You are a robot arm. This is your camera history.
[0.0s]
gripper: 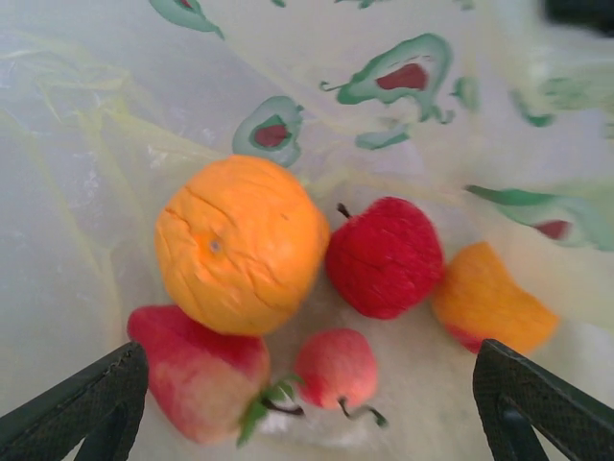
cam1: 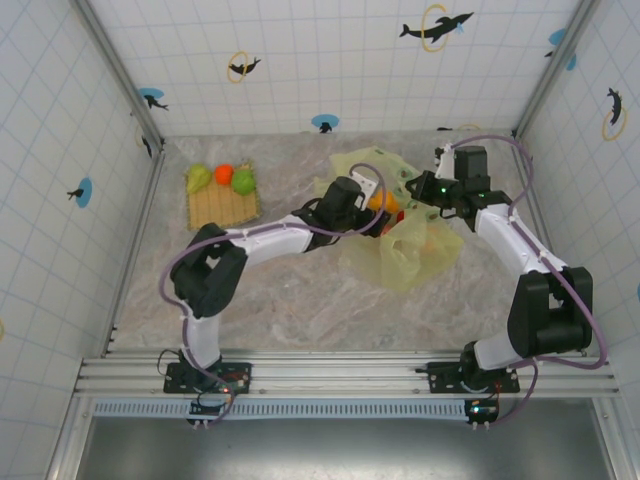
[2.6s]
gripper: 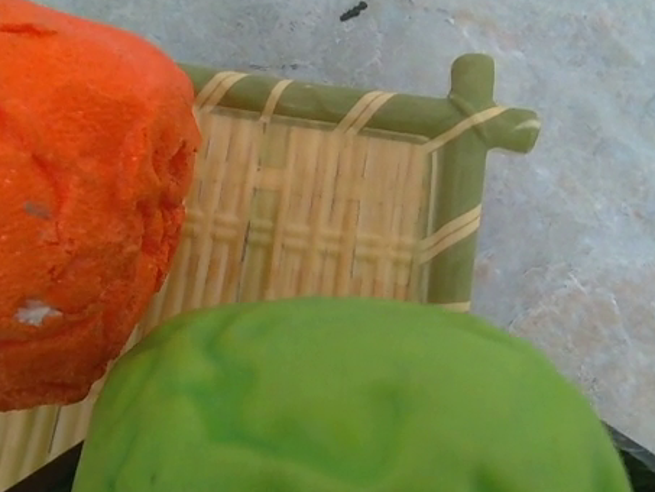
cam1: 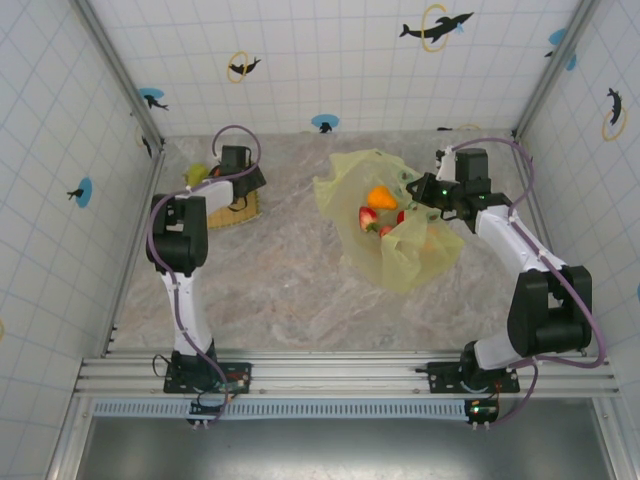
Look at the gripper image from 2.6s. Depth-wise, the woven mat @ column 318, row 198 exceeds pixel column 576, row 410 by 0.051 metres.
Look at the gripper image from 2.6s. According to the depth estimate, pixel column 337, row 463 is 0.059 metres from the camera.
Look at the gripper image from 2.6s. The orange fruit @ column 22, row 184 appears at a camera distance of 0.062 metres.
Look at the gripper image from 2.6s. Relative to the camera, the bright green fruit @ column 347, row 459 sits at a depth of 0.059 metres.
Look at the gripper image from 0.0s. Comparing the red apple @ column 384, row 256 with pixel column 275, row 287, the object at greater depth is the red apple @ column 384, row 256.
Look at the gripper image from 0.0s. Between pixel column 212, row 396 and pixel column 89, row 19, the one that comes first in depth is pixel column 212, row 396.
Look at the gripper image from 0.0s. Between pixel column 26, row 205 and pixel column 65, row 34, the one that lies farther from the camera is pixel column 65, row 34.
